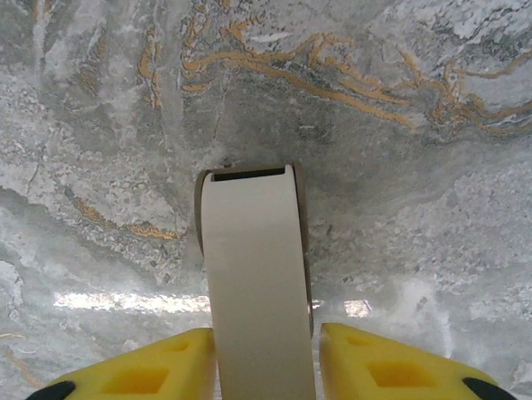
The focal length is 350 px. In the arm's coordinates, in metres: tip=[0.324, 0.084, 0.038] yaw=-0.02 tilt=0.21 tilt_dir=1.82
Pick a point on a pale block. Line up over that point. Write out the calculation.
Pale block: at (256, 290)
Spot straight below the gripper: (268, 342)
Gap right in the image ≈ -0.001 m
Gap up in the image ≈ 0.021 m
Image right, in the arm's axes = (cos(yaw), sin(yaw)) = (cos(-0.02), sin(-0.02)) = (1.000, -0.020)
Image up, in the arm's axes = (-sin(yaw), cos(yaw)) = (0.020, 1.000)
Move = gap right × image right + gap up × image up = -0.001 × (1.000, -0.020) + 0.021 × (0.020, 1.000) = (-0.001, 0.021) m
Goal = tip + move = (0.324, 0.084) + (-0.001, 0.021) = (0.323, 0.105) m
Distance to move = √((-0.001)² + 0.021²) = 0.021 m
Lined up already (within 0.02 m)? 0.021 ≥ 0.02, so no
